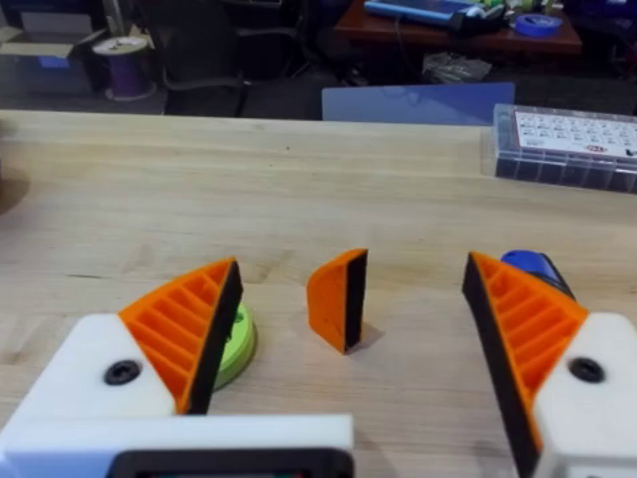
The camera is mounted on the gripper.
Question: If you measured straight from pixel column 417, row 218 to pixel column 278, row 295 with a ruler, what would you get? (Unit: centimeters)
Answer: ~16.6 centimeters

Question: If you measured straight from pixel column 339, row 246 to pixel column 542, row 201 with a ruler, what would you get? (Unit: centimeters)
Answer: ~22.7 centimeters

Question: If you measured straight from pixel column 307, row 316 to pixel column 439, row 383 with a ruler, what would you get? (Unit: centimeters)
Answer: ~11.2 centimeters

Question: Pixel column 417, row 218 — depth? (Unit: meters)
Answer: 0.477 meters from the camera.

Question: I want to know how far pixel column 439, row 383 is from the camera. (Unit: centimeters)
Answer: Around 33.1 centimeters.

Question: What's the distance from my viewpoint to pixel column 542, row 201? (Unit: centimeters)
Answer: About 49.7 centimeters from the camera.

